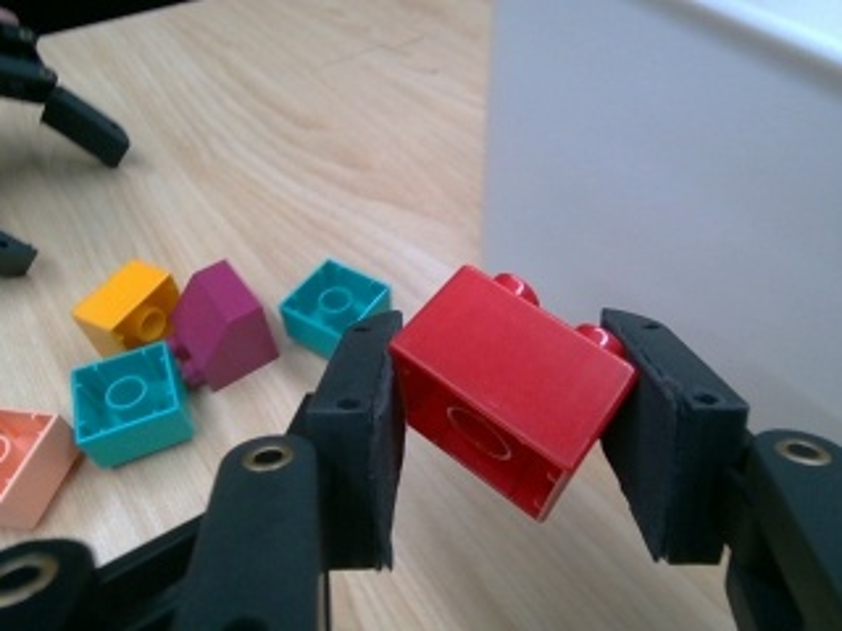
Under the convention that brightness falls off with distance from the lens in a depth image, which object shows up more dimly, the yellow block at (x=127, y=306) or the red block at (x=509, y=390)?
the yellow block
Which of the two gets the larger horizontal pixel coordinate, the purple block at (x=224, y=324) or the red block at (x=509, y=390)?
the red block
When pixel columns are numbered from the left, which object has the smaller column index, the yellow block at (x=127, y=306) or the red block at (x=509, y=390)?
the yellow block
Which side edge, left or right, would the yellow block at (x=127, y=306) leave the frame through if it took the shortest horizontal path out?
left
